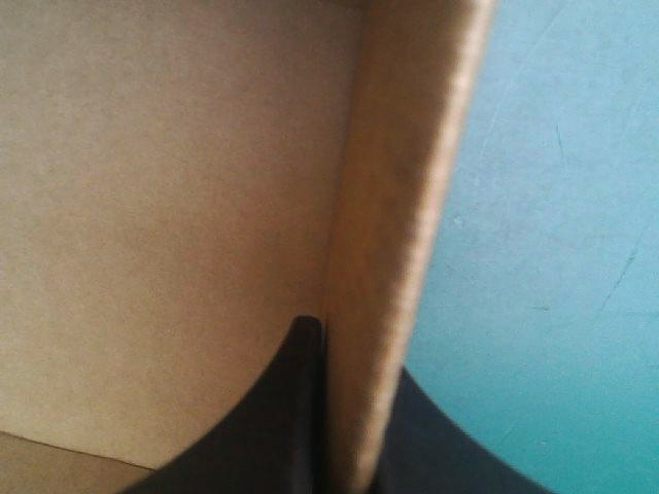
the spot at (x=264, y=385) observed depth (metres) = 0.09
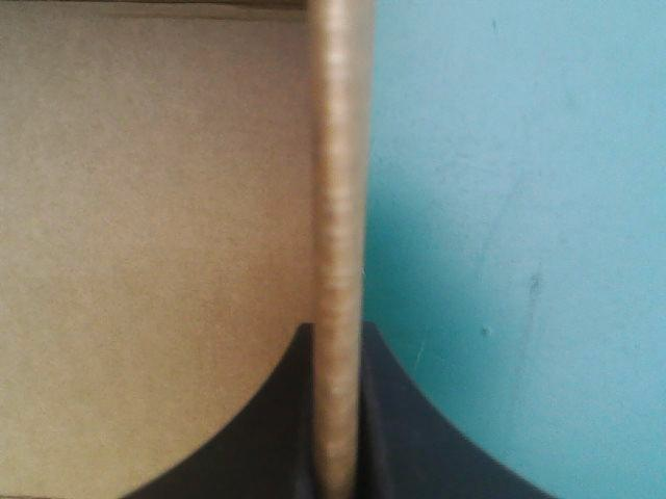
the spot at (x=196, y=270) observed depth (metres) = 0.16
